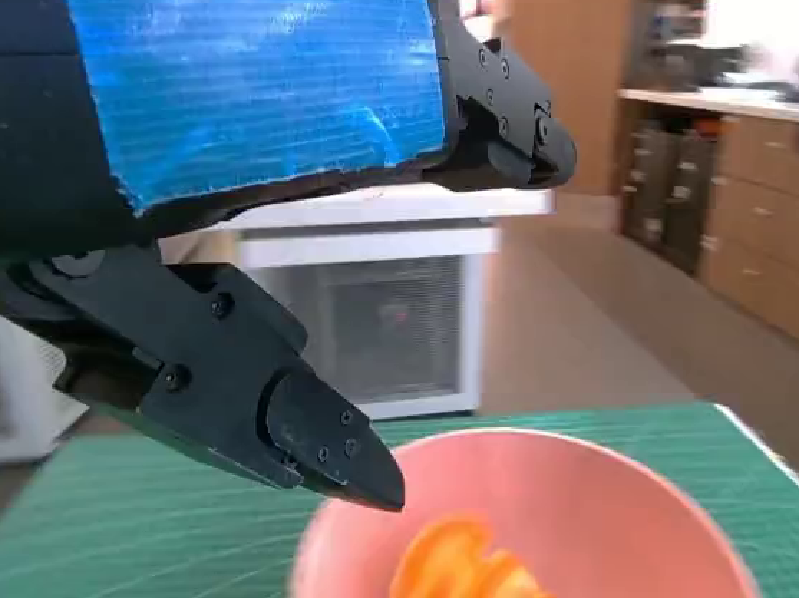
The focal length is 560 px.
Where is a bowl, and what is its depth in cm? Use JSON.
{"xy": [600, 527], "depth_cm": 31.8}
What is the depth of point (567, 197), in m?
3.91
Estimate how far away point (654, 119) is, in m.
3.33
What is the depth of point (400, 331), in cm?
151.6
